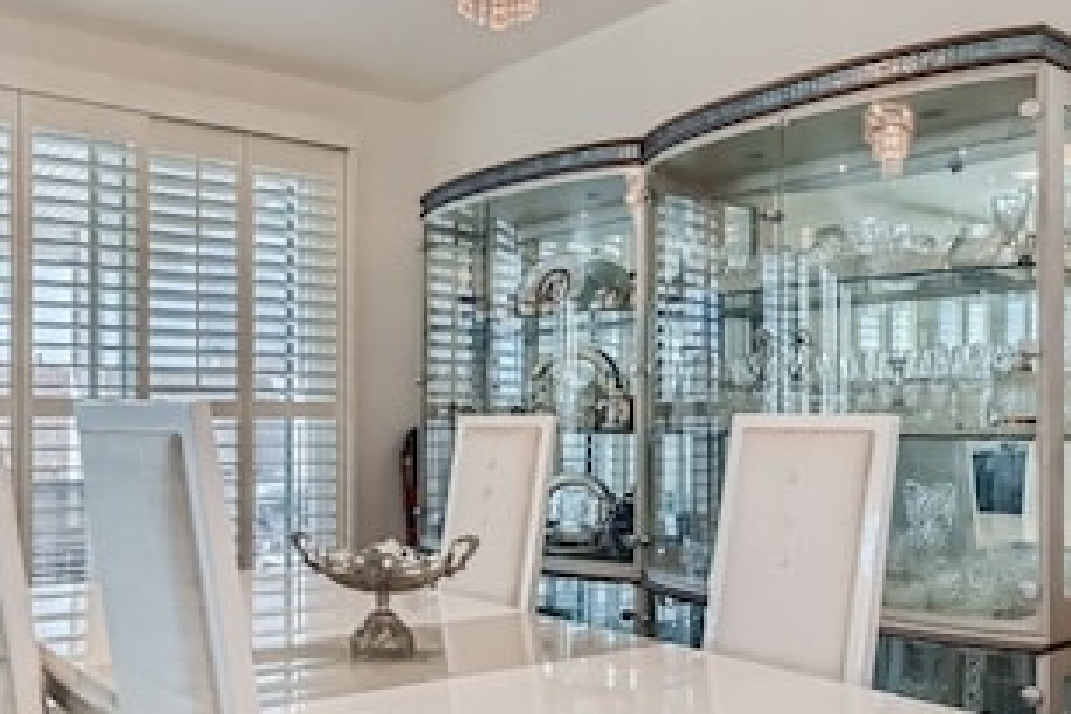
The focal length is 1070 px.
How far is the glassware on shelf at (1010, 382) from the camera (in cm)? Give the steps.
Edges: (1012, 346), (1011, 428)
True span ≈ 19.9 cm
Span in the image = sqrt((1012 - 1011)^2 + (428 - 346)^2) = 82 px
Depth = focal length * true span / span in the image = 1070 * 19.9 / 82 = 259.7 cm
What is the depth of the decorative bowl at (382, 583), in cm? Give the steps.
Edges: (288, 540), (480, 544)
True span ≈ 38.3 cm
Span in the image = sqrt((480 - 288)^2 + (544 - 540)^2) = 192 px
Depth = focal length * true span / span in the image = 1070 * 38.3 / 192 = 213.4 cm
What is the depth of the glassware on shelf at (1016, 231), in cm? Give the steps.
Edges: (1014, 188), (1013, 266)
True span ≈ 19.2 cm
Span in the image = sqrt((1014 - 1013)^2 + (266 - 188)^2) = 78 px
Depth = focal length * true span / span in the image = 1070 * 19.2 / 78 = 263.4 cm
